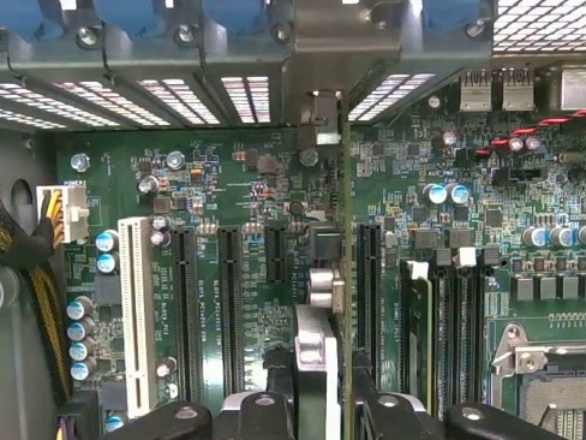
Question: How far does the camera sit from pixel (6, 223), in mm? Use a full sentence.
Answer: The estimated depth of pixel (6, 223) from the camera is 143 millimetres.

Question: In this picture, how far from the camera is the gpu at (316, 390), in mm? Tell me briefly.
Answer: The depth of the gpu at (316, 390) is 126 millimetres.

Question: Pixel (544, 326) from the gpu at (316, 390), distance, in mm? Use a full sentence.
Answer: In the real scene, pixel (544, 326) and the gpu at (316, 390) are separated by 143 millimetres, point to point.

Question: how about pixel (437, 373), is it farther than 100 millimetres from the camera
Answer: Yes

Question: Find the real distance, not the image one, between pixel (368, 48) and pixel (546, 122). Give it in mm. Tell me briefly.
Answer: The Euclidean distance from pixel (368, 48) to pixel (546, 122) measures 107 millimetres.

Question: Using depth, how far is pixel (45, 285) from pixel (6, 223), in mm? Tell me briefly.
Answer: Between pixel (45, 285) and pixel (6, 223), the distance is 57 millimetres.

Question: From this vantage point, how far off is pixel (45, 285), in mm? Tell me briefly.
Answer: Pixel (45, 285) has a depth from the camera of 191 millimetres.

